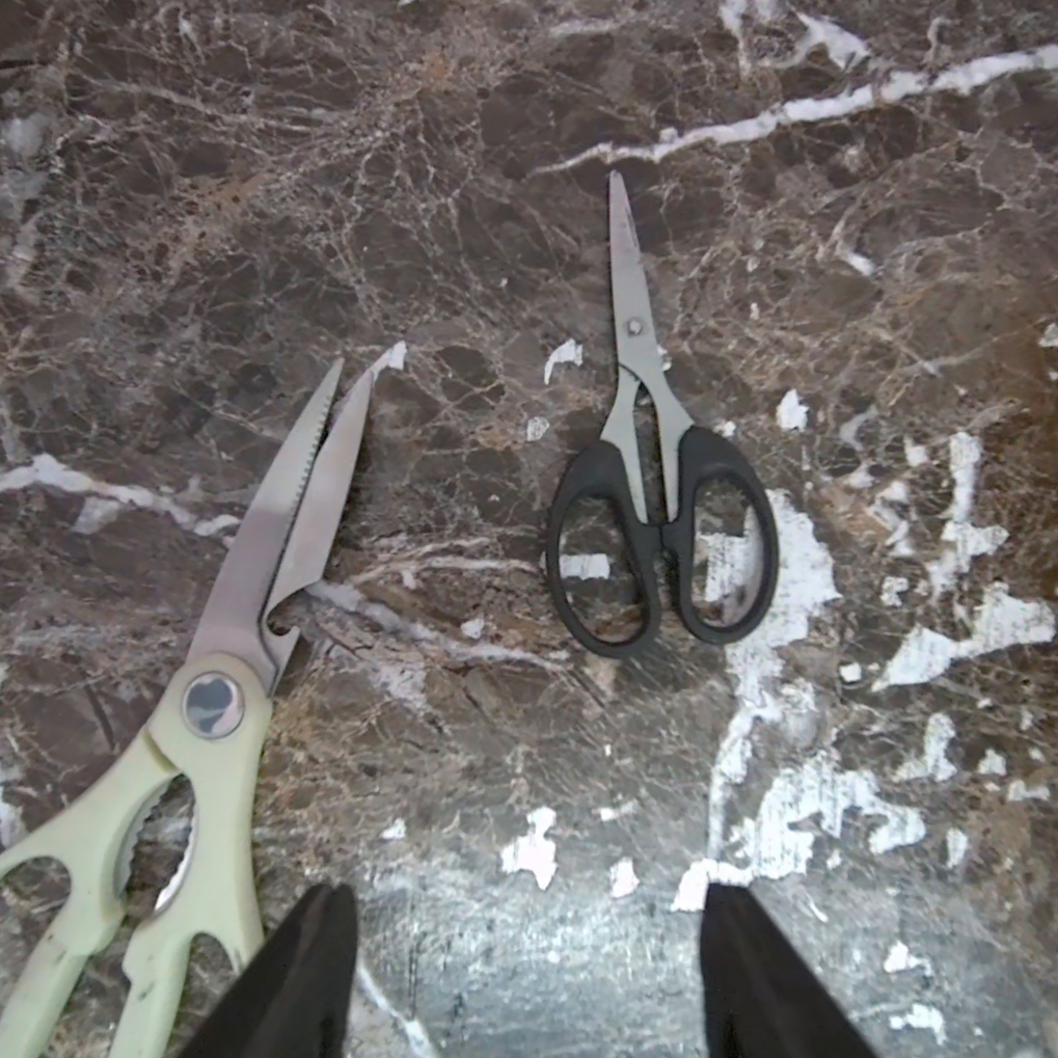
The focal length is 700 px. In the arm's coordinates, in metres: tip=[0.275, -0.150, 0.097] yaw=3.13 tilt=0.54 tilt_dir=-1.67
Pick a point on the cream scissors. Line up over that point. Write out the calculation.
Cream scissors: pixel (199, 738)
Spot straight below the gripper: (511, 759)
Gap right in the image ≈ -0.075 m
Gap up in the image ≈ 0.008 m
Image right, in the arm's axes = (cos(yaw), sin(yaw)) = (cos(3.13), sin(3.13)) = (-1.000, 0.012)
Image up, in the arm's axes = (-sin(yaw), cos(yaw)) = (-0.012, -1.000)
Move = gap right × image right + gap up × image up = -0.075 × (-1.000, 0.012) + 0.008 × (-0.012, -1.000) = (0.075, -0.009) m
Target = tip + move = (0.275, -0.150) + (0.075, -0.009) = (0.350, -0.159) m
Distance to move = √(0.075² + (-0.009)²) = 0.076 m
Lined up to begin with (within 0.02 m)? 0.076 ≥ 0.02, so no
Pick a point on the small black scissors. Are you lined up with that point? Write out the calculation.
Small black scissors: pixel (698, 457)
Spot straight below the gripper: (511, 759)
Gap right in the image ≈ 0.046 m
Gap up in the image ≈ 0.072 m
Image right, in the arm's axes = (cos(yaw), sin(yaw)) = (cos(3.13), sin(3.13)) = (-1.000, 0.012)
Image up, in the arm's axes = (-sin(yaw), cos(yaw)) = (-0.012, -1.000)
Move = gap right × image right + gap up × image up = 0.046 × (-1.000, 0.012) + 0.072 × (-0.012, -1.000) = (-0.047, -0.071) m
Target = tip + move = (0.275, -0.150) + (-0.047, -0.071) = (0.228, -0.221) m
Distance to move = √((-0.047)² + (-0.071)²) = 0.085 m
Lined up (within 0.02 m)? 0.085 ≥ 0.02, so no
